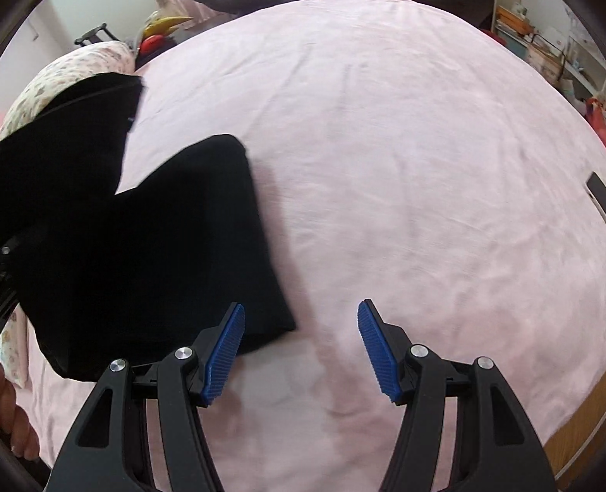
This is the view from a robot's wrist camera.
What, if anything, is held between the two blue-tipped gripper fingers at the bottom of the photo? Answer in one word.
Nothing

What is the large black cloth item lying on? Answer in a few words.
A pale pink sheet

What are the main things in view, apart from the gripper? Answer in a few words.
Black cloth, pink sheet, patterned pillow, phone, fingers

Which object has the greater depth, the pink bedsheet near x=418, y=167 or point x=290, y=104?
point x=290, y=104

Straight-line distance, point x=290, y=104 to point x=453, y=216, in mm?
260 mm

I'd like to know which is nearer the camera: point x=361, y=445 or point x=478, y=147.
point x=361, y=445

